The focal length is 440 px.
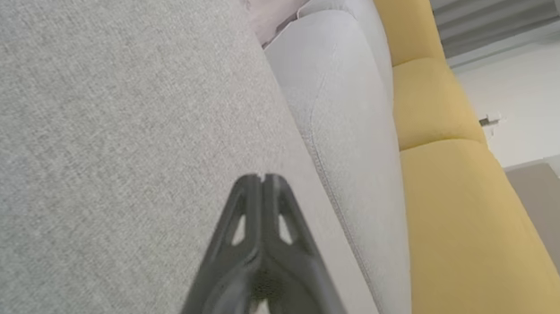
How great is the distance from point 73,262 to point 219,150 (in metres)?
0.128

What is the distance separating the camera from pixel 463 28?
3469 millimetres

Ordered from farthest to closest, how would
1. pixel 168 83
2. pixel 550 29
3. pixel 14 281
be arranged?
pixel 550 29, pixel 168 83, pixel 14 281

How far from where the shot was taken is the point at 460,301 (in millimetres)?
972

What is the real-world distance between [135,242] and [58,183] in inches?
1.67

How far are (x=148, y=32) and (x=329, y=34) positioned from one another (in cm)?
97.7

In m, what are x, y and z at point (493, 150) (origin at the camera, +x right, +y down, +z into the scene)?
(0.996, -0.030, 2.086)

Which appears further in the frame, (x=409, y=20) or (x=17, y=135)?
(x=409, y=20)

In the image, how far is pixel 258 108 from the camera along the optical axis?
1.168 feet

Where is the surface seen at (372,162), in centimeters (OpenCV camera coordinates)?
(18.2, 1.0, 87.5)

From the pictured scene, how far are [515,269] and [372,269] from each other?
48.4 centimetres

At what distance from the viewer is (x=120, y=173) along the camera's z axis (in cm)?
18.4

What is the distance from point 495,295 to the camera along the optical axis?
96.0 centimetres

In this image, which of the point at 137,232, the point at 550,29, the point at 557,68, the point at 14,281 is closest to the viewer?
the point at 14,281

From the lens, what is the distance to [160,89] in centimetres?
22.7

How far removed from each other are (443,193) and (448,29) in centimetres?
253.4

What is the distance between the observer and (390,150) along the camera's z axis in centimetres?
117.7

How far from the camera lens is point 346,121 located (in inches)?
31.55

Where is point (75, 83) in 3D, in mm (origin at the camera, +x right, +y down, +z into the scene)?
(-84, -30, 174)

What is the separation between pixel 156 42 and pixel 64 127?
9.1 centimetres

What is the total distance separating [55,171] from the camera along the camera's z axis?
6.10 inches

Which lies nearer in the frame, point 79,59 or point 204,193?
point 79,59

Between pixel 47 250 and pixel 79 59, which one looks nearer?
pixel 47 250
